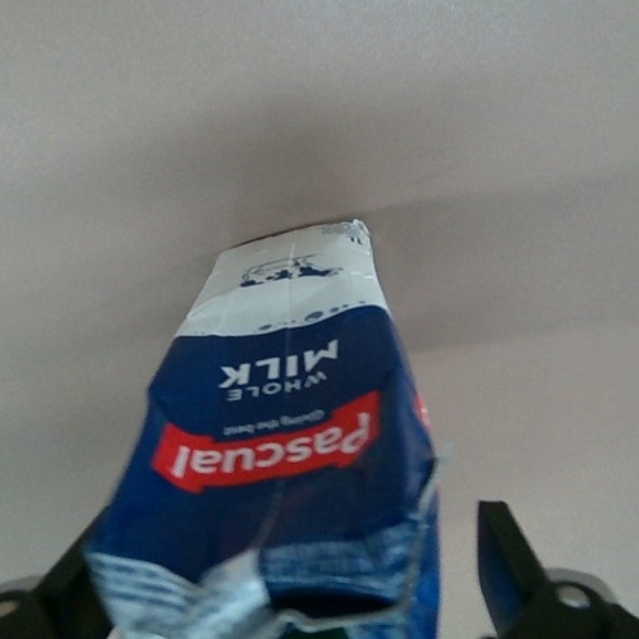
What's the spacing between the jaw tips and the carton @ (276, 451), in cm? 4.7 centimetres
